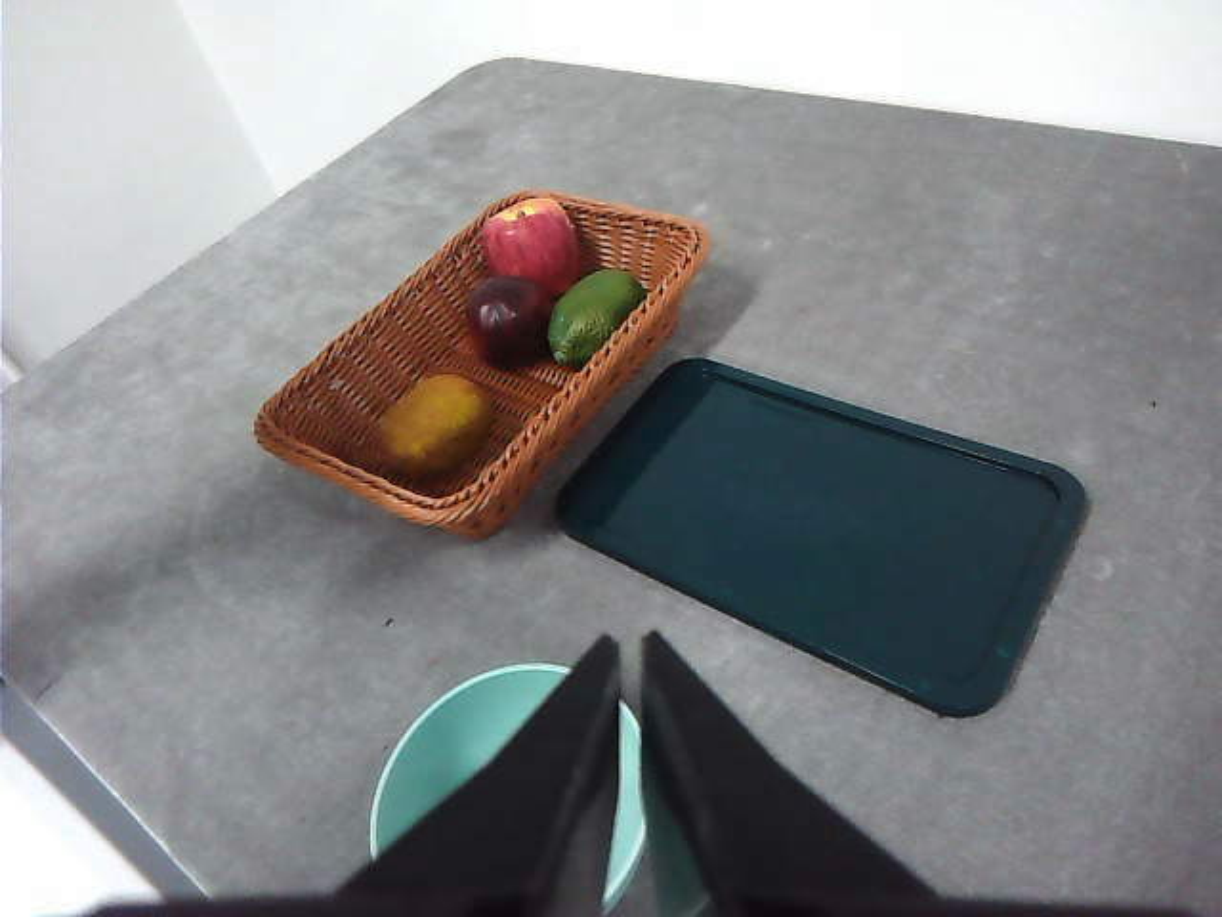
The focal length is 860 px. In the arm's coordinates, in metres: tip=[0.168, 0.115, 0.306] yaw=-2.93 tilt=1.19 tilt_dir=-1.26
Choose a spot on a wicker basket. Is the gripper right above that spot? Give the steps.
Wicker basket: pixel (631, 342)
Going straight down, the gripper lands: below the image
Error right in the image ≈ -0.045 m
Error up in the image ≈ 0.365 m
Image right, in the arm's axes = (cos(yaw), sin(yaw)) = (cos(-2.93), sin(-2.93)) = (-0.978, -0.210)
Image up, in the arm's axes = (-sin(yaw), cos(yaw)) = (0.210, -0.978)
Move = error right · image right + error up · image up = -0.045 · (-0.978, -0.210) + 0.365 · (0.210, -0.978) = (0.121, -0.348) m
New position = tip + move = (0.168, 0.115) + (0.121, -0.348) = (0.289, -0.233) m
Length of the move = √(0.121² + (-0.348)²) = 0.368 m
Lined up (within 0.02 m)? 0.368 ≥ 0.02, so no
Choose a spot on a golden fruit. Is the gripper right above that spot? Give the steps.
Golden fruit: pixel (434, 423)
Going straight down, the gripper lands: below the image
Error right in the image ≈ -0.170 m
Error up in the image ≈ 0.325 m
Image right, in the arm's axes = (cos(yaw), sin(yaw)) = (cos(-2.93), sin(-2.93)) = (-0.978, -0.210)
Image up, in the arm's axes = (-sin(yaw), cos(yaw)) = (0.210, -0.978)
Move = error right · image right + error up · image up = -0.170 · (-0.978, -0.210) + 0.325 · (0.210, -0.978) = (0.235, -0.282) m
New position = tip + move = (0.168, 0.115) + (0.235, -0.282) = (0.403, -0.167) m
Length of the move = √(0.235² + (-0.282)²) = 0.367 m
Lined up (within 0.02 m)? 0.367 ≥ 0.02, so no
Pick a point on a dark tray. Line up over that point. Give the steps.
Dark tray: pixel (823, 526)
Going straight down, the gripper lands: below the image
Error right in the image ≈ 0.051 m
Error up in the image ≈ 0.251 m
Image right, in the arm's axes = (cos(yaw), sin(yaw)) = (cos(-2.93), sin(-2.93)) = (-0.978, -0.210)
Image up, in the arm's axes = (-sin(yaw), cos(yaw)) = (0.210, -0.978)
Move = error right · image right + error up · image up = 0.051 · (-0.978, -0.210) + 0.251 · (0.210, -0.978) = (0.003, -0.256) m
New position = tip + move = (0.168, 0.115) + (0.003, -0.256) = (0.171, -0.141) m
Length of the move = √(0.003² + (-0.256)²) = 0.256 m
Lined up to begin with (within 0.02 m)? 0.256 ≥ 0.02, so no
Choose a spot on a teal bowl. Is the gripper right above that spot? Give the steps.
Teal bowl: pixel (459, 755)
Going straight down, the gripper lands: below the image
Error right in the image ≈ -0.135 m
Error up in the image ≈ 0.123 m
Image right, in the arm's axes = (cos(yaw), sin(yaw)) = (cos(-2.93), sin(-2.93)) = (-0.978, -0.210)
Image up, in the arm's axes = (-sin(yaw), cos(yaw)) = (0.210, -0.978)
Move = error right · image right + error up · image up = -0.135 · (-0.978, -0.210) + 0.123 · (0.210, -0.978) = (0.158, -0.092) m
New position = tip + move = (0.168, 0.115) + (0.158, -0.092) = (0.326, 0.023) m
Length of the move = √(0.158² + (-0.092)²) = 0.183 m
Lined up (within 0.02 m)? 0.183 ≥ 0.02, so no
